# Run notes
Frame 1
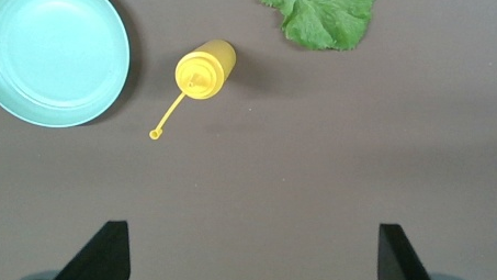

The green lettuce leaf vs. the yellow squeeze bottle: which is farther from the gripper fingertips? green lettuce leaf
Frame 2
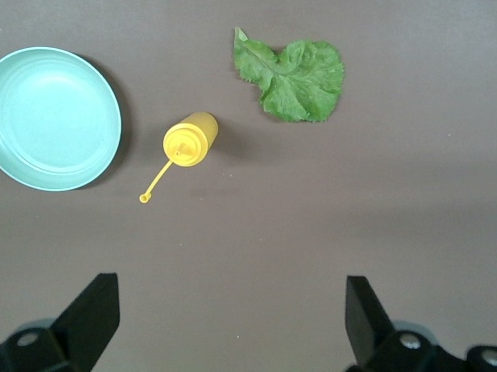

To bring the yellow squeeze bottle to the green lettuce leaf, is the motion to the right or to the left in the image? right
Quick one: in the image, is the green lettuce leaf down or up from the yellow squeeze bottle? up
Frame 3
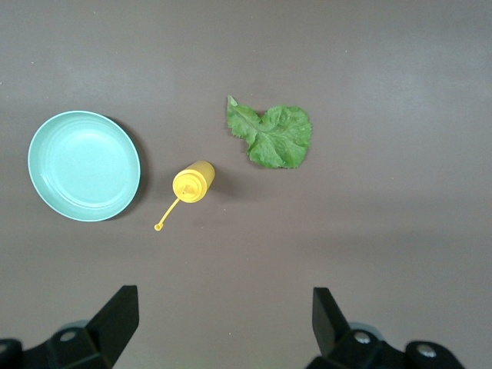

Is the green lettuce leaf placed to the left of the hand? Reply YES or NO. NO.
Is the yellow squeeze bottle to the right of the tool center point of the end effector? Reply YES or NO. NO.
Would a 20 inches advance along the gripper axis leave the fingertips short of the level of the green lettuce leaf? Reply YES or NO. NO.
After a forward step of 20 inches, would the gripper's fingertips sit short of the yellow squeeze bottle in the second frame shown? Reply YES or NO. NO.
